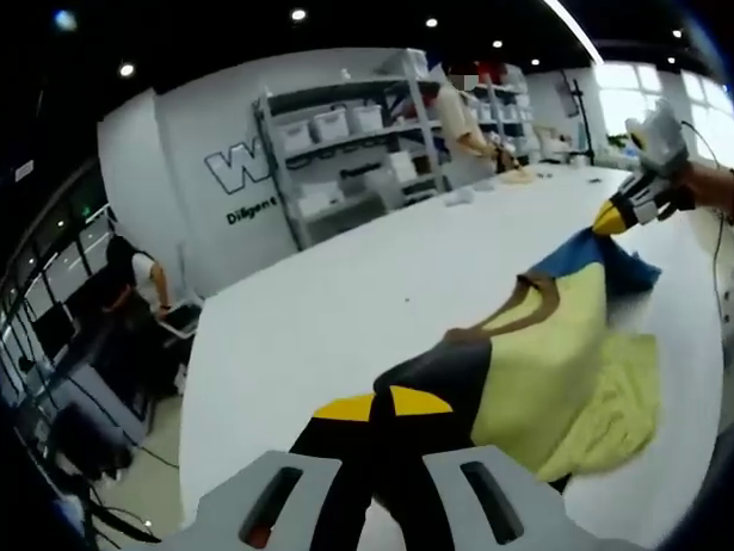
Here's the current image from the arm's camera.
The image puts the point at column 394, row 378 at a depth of 12 cm.
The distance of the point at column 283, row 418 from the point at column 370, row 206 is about 250 cm.
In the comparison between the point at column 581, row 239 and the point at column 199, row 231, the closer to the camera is the point at column 581, row 239.
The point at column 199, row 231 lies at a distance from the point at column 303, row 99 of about 160 cm.
